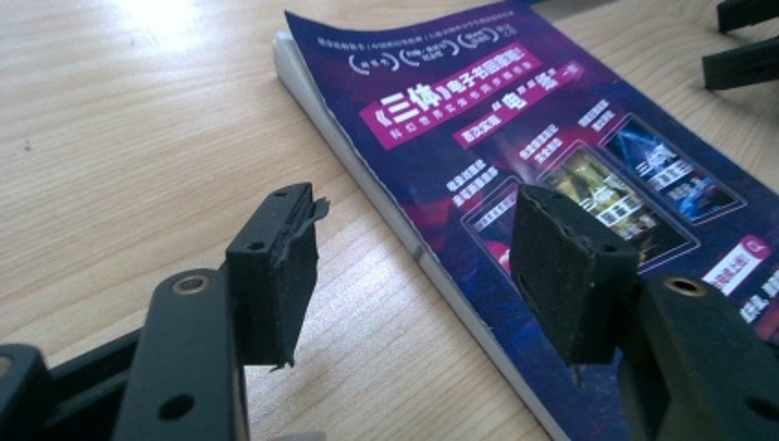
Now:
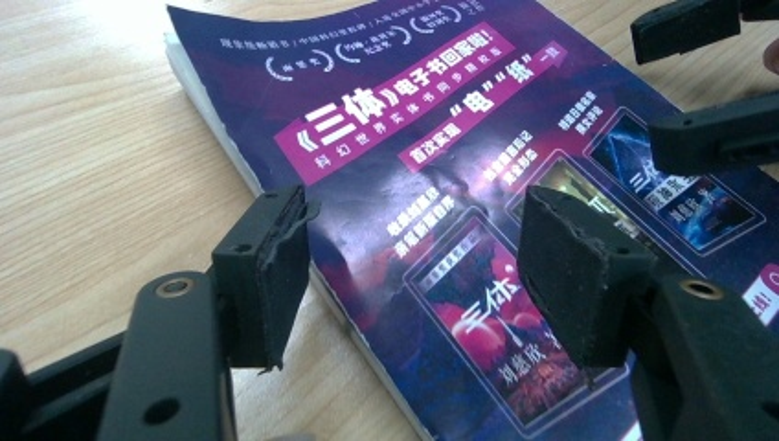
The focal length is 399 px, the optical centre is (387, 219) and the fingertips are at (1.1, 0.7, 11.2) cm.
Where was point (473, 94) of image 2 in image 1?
[509, 95]
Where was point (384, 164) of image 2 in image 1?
[442, 140]
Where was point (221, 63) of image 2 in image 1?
[319, 56]
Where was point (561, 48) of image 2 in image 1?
[579, 66]
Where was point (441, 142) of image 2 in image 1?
[485, 128]
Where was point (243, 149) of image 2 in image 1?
[339, 118]
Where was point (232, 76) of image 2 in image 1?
[326, 66]
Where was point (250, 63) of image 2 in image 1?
[338, 58]
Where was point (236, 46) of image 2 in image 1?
[327, 45]
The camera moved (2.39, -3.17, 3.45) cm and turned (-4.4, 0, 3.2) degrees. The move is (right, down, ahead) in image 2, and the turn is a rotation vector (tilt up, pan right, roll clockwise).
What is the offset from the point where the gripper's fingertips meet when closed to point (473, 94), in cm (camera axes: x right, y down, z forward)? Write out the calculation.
Match in image 1: (509, 95)
Lens distortion: small
Without the rotation = (509, 95) rotated by (4.4, 0, -3.2) degrees = (504, 54)
Parallax in y = 54 - 94 = -40 px
Pixels from centre = 54 - 219 = -165 px
Depth = (focal length * move down - pixels from centre * move ahead) / parallax = (399 * (-3.17) - (-165) * 3.45) / (-40) = (-1264.83 - (-569.25)) / (-40) = -695.58 / (-40) = 17.4 cm
Right of the camera = (x - centre x) * depth / focal length = (473 - 387) * 17.4 / 399 = 3.8 cm
Down from the camera = (y - centre y) * depth / focal length = (94 - 219) * 17.4 / 399 = -5.5 cm
From the fingertips = (right, down, depth) - fingertips = (3.8, -5.5, 17.4) - (1.1, 0.7, 11.2) = (2.7, -6.2, 6.2) cm
If I closed now, would that point be between the fingertips? no
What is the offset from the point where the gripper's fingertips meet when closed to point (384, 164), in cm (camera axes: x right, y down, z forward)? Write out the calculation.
Match in image 1: (442, 140)
Lens distortion: small
Without the rotation = (442, 140) rotated by (4.4, 0, -3.2) degrees = (438, 105)
Parallax in y = 105 - 164 = -59 px
Pixels from centre = 105 - 219 = -114 px
Depth = (focal length * move down - pixels from centre * move ahead) / parallax = (399 * (-3.17) - (-114) * 3.45) / (-59) = (-1264.83 - (-393.3)) / (-59) = -871.53 / (-59) = 14.8 cm
Right of the camera = (x - centre x) * depth / focal length = (384 - 387) * 14.8 / 399 = -0.1 cm
Down from the camera = (y - centre y) * depth / focal length = (164 - 219) * 14.8 / 399 = -2.0 cm
From the fingertips = (right, down, depth) - fingertips = (-0.1, -2.0, 14.8) - (1.1, 0.7, 11.2) = (-1.2, -2.7, 3.6) cm
If I closed now, would that point be between the fingertips? no
